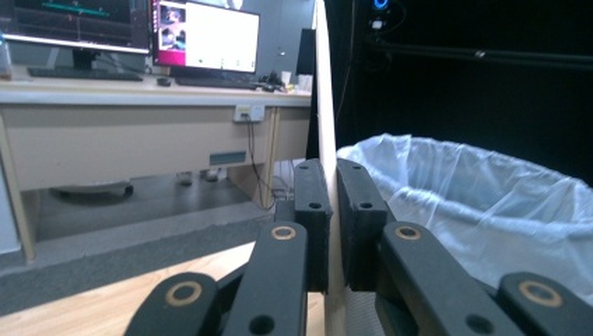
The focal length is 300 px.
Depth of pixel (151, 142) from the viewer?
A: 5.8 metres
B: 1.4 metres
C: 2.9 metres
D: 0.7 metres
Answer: B
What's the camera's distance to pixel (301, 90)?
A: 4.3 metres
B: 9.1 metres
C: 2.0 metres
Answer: C
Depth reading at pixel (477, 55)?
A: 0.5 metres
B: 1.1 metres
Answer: B
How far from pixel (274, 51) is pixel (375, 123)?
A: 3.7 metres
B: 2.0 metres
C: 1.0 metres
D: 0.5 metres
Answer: A
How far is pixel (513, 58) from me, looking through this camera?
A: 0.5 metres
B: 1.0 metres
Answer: B
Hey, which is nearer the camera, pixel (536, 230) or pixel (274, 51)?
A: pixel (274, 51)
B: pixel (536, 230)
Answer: B
